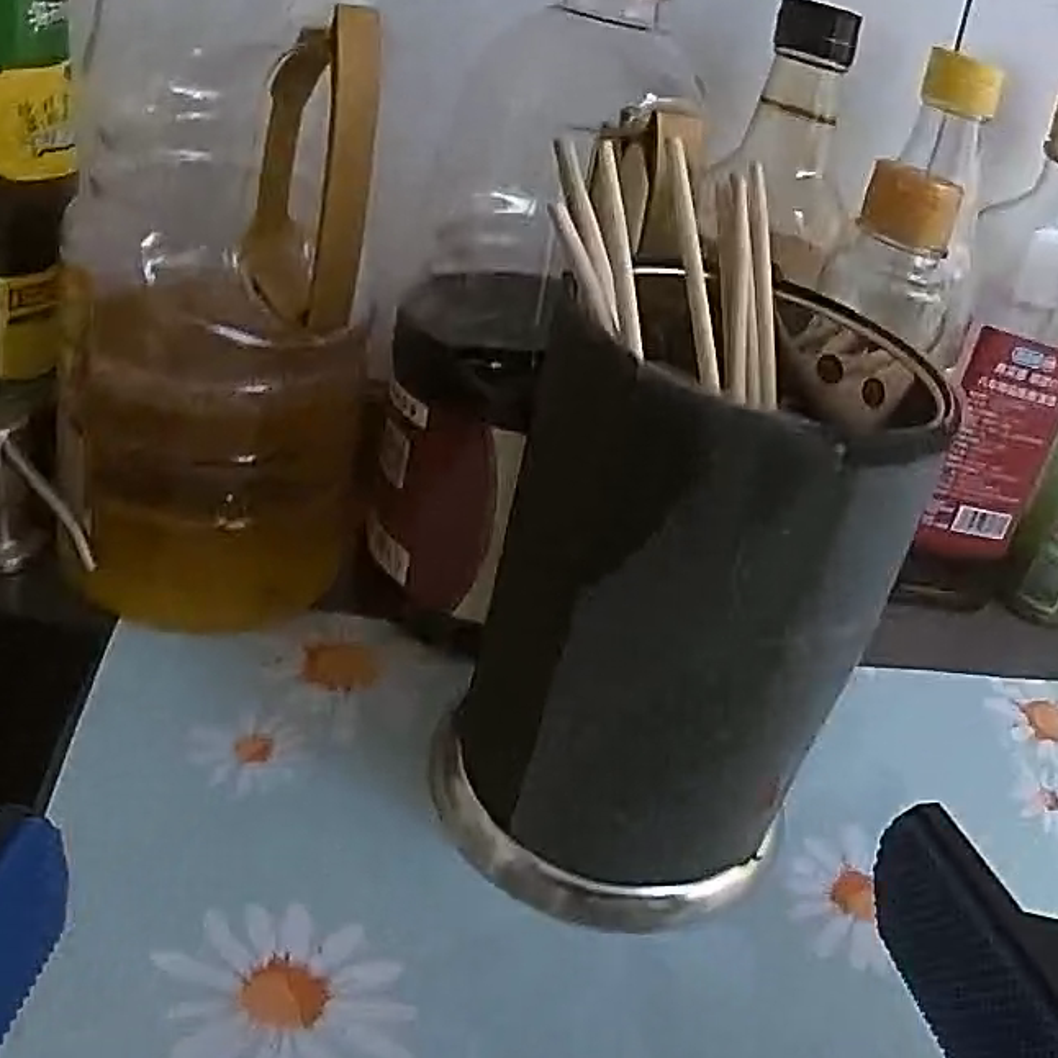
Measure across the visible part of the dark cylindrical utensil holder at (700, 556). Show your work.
True size ≈ 19.5 cm
Opposite edges: (562, 913), (786, 288)
Size in the image = √((786 − 562)² + (913 − 288)²) = 664 px
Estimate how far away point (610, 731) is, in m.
0.251
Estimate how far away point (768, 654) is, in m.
0.230
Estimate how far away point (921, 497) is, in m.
0.218
